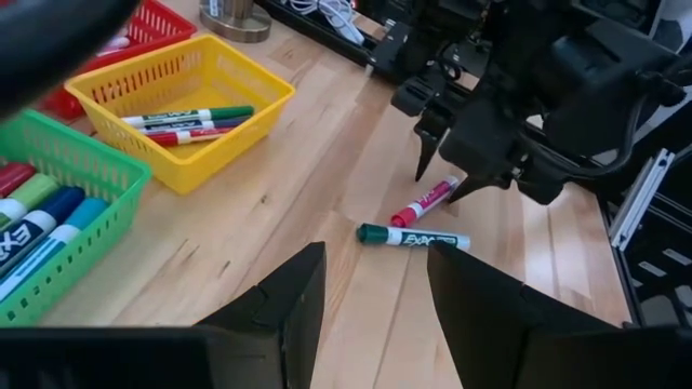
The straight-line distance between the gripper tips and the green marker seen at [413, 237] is 23 centimetres.
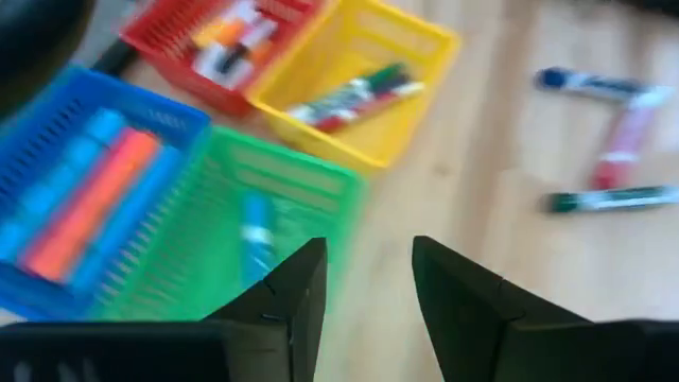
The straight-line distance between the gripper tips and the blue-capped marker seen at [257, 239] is 15 centimetres.
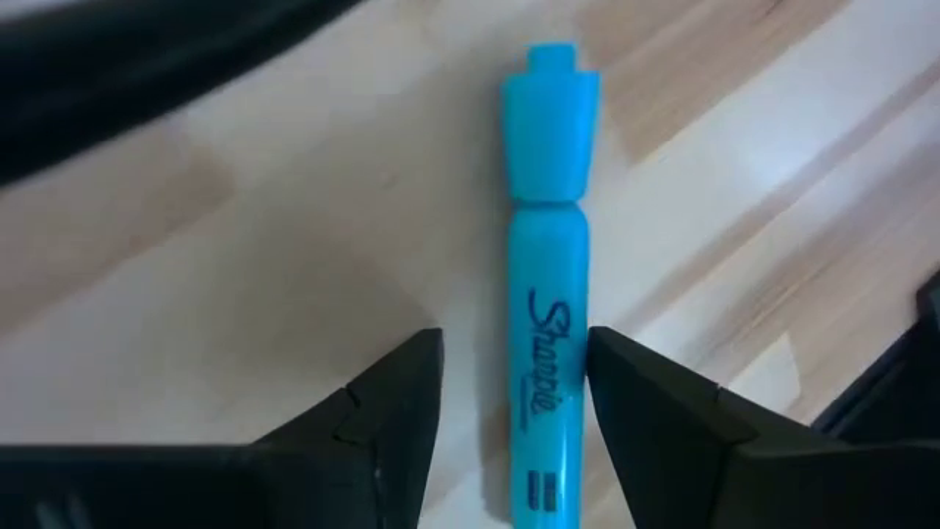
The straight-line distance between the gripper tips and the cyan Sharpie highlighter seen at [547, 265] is 3 centimetres.
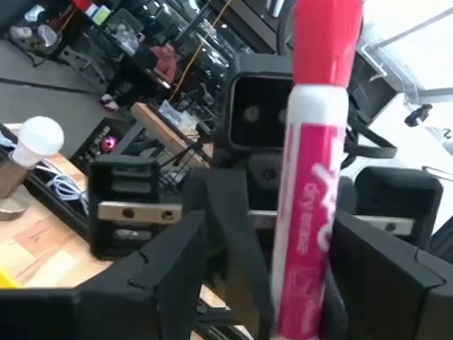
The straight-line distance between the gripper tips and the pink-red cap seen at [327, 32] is 6 centimetres.
